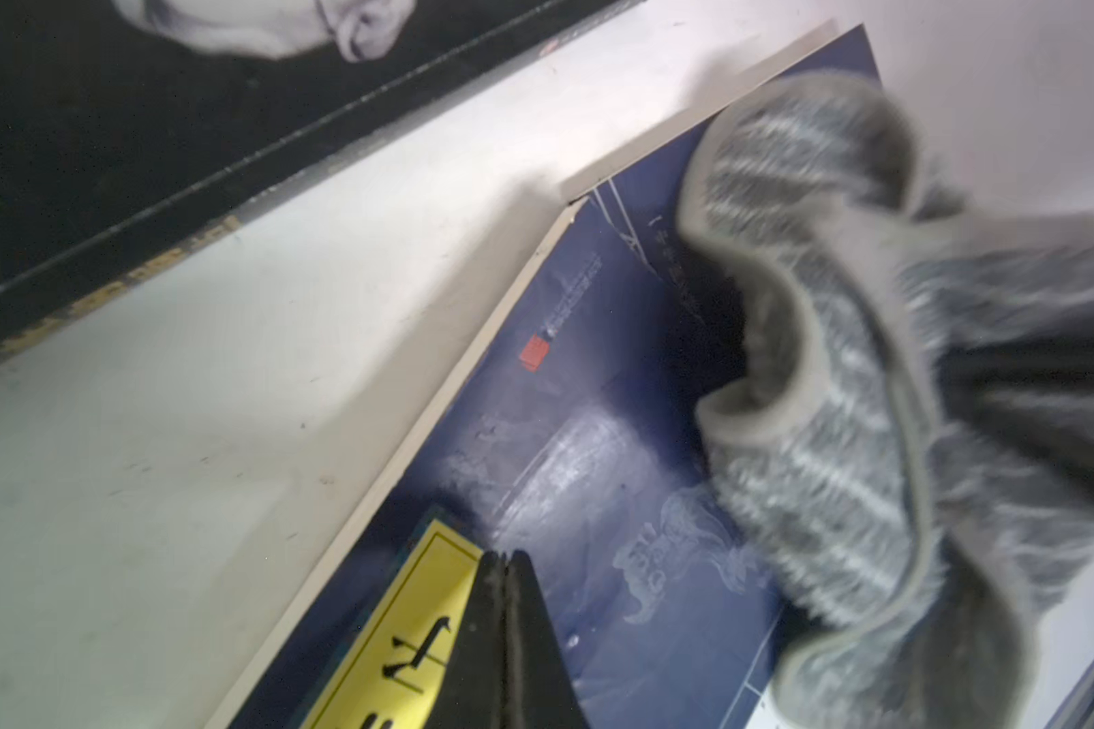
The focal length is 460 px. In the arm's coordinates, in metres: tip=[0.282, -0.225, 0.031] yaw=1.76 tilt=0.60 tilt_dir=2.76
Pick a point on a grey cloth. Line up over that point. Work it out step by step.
Grey cloth: pixel (917, 534)
Where the gripper would land: (487, 543)
Gap right in the picture ~ 0.095 m
Gap up in the picture ~ 0.001 m
Picture right, in the arm's axes = (cos(yaw), sin(yaw)) = (cos(1.76), sin(1.76)) = (-0.188, 0.982)
Picture up, in the arm's axes = (-sin(yaw), cos(yaw)) = (-0.982, -0.188)
Move = gap right * picture right + gap up * picture up = 0.095 * (-0.188, 0.982) + 0.001 * (-0.982, -0.188) = (-0.019, 0.093) m
Goal = tip + move = (0.282, -0.225) + (-0.019, 0.093) = (0.263, -0.132) m
Length of the move = sqrt((-0.019)**2 + 0.093**2) = 0.095 m
Lined up before the move (within 0.02 m)? 0.095 >= 0.02, so no
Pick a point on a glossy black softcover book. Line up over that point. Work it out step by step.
Glossy black softcover book: pixel (122, 71)
Where the gripper would land: (487, 543)
Gap right in the picture ~ -0.072 m
Gap up in the picture ~ 0.092 m
Picture right, in the arm's axes = (cos(yaw), sin(yaw)) = (cos(1.76), sin(1.76)) = (-0.188, 0.982)
Picture up, in the arm's axes = (-sin(yaw), cos(yaw)) = (-0.982, -0.188)
Move = gap right * picture right + gap up * picture up = -0.072 * (-0.188, 0.982) + 0.092 * (-0.982, -0.188) = (-0.077, -0.088) m
Goal = tip + move = (0.282, -0.225) + (-0.077, -0.088) = (0.205, -0.313) m
Length of the move = sqrt((-0.077)**2 + (-0.088)**2) = 0.117 m
Lined up before the move (within 0.02 m)? 0.117 >= 0.02, so no
